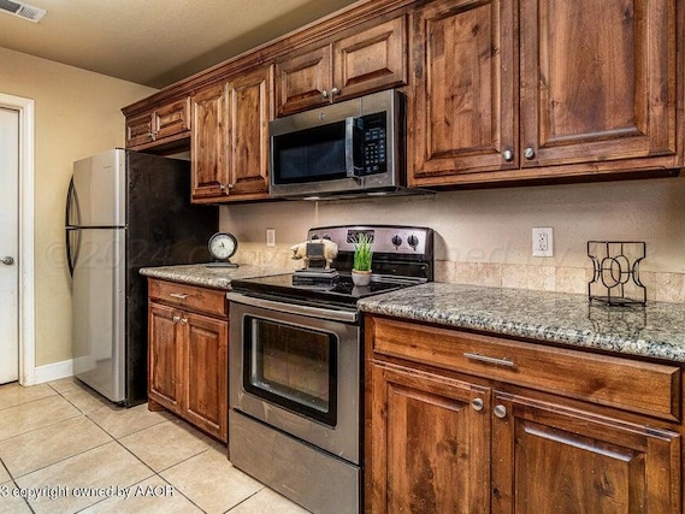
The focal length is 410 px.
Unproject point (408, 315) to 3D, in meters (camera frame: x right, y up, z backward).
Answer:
(0.22, -0.20, -1.34)

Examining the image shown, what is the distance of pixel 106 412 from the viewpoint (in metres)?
2.61

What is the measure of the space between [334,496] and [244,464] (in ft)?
1.81

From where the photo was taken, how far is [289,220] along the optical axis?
105 inches

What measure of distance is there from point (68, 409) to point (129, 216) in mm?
1310

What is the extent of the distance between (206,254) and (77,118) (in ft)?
4.98

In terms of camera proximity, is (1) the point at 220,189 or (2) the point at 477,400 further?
(1) the point at 220,189

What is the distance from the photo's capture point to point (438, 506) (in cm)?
132

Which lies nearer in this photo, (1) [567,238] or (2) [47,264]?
(1) [567,238]

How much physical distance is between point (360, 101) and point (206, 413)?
176cm

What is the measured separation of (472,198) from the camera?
1.88m

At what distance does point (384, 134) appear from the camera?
1748mm

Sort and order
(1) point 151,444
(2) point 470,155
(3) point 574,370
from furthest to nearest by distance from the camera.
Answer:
(1) point 151,444, (2) point 470,155, (3) point 574,370

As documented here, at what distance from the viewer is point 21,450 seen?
84.6 inches

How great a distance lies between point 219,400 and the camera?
2075 mm

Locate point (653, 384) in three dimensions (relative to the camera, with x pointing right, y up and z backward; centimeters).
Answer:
(74, -31, -96)

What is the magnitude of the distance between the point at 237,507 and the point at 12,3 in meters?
2.86

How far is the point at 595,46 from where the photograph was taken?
129 centimetres

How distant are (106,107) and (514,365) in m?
3.63

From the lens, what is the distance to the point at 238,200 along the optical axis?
2.50 metres

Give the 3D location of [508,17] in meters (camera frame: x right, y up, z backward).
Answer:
(0.60, 0.86, -1.44)

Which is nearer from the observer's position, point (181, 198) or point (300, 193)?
point (300, 193)

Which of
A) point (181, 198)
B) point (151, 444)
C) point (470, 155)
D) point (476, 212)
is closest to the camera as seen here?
point (470, 155)
